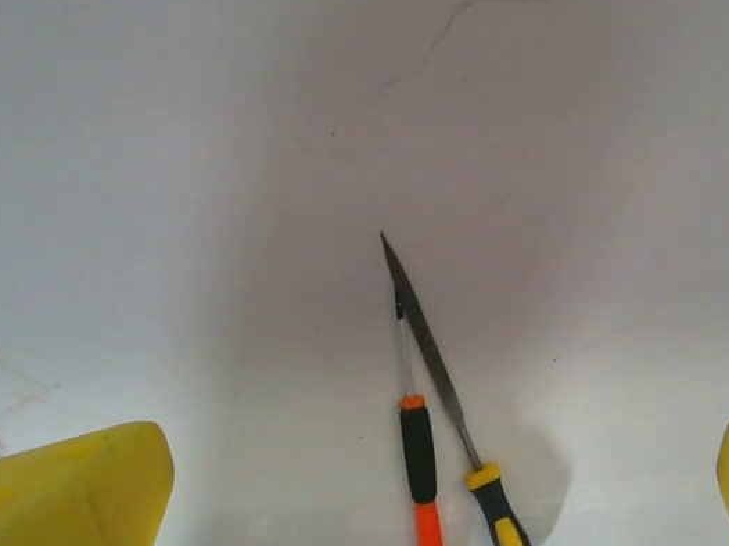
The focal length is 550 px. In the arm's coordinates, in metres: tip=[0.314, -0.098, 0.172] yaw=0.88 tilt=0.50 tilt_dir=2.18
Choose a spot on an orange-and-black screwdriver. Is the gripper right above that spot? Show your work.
Orange-and-black screwdriver: at (422, 463)
Spot straight below the gripper: (394, 335)
Error right in the picture ≈ 0.010 m
Error up in the picture ≈ -0.055 m
Picture right, in the arm's axes = (cos(yaw), sin(yaw)) = (cos(0.88), sin(0.88)) = (0.637, 0.771)
Picture up, in the arm's axes = (-sin(yaw), cos(yaw)) = (-0.771, 0.637)
Move = error right × picture right + error up × picture up = 0.010 × (0.637, 0.771) + (-0.055) × (-0.771, 0.637) = (0.049, -0.027) m
Goal = tip + move = (0.314, -0.098) + (0.049, -0.027) = (0.363, -0.125) m
Distance to move = √(0.049² + (-0.027)²) = 0.056 m
Lined up (within 0.02 m)? 0.056 ≥ 0.02, so no
